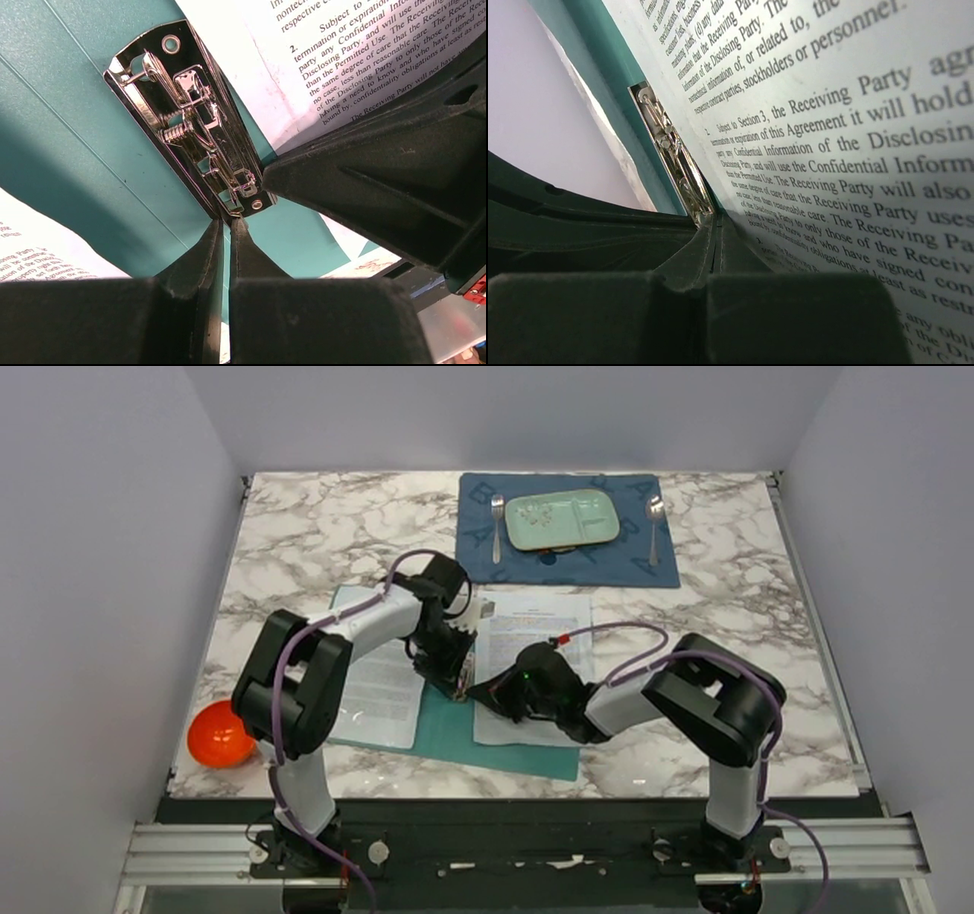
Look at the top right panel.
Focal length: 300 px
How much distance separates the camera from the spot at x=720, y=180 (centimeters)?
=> 12
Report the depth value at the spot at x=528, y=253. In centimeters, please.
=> 12
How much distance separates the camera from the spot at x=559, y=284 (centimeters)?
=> 3
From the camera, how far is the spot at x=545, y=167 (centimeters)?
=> 56
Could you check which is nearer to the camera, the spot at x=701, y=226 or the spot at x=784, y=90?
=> spot at x=784, y=90
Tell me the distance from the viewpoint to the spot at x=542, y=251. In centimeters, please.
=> 12
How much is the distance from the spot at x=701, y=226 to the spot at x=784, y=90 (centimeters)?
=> 8
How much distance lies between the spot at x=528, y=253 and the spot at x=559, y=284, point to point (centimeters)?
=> 11
